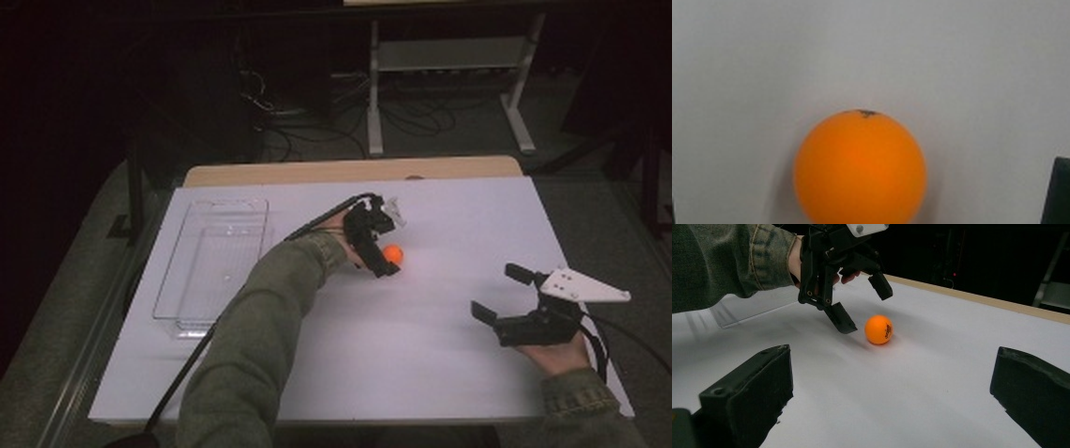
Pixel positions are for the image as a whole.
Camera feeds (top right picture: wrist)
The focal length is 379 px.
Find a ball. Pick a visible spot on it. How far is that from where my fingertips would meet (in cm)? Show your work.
Where the fingertips would meet: at (855, 169), depth ≈ 11.4 cm
Ball: at (858, 176), depth ≈ 10.5 cm
Forward = object depth - fingertip depth = 10.5 - 11.4 = -0.9 cm
Right of the fingertips ≈ 0.0 cm
Down from the fingertips ≈ 0.1 cm
Total distance = √(forward² + right² + down²) = √((-0.9)² + 0.0² + 0.1²) = 0.9 cm
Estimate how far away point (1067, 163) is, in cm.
7.6
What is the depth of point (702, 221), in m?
0.146
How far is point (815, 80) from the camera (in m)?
0.155
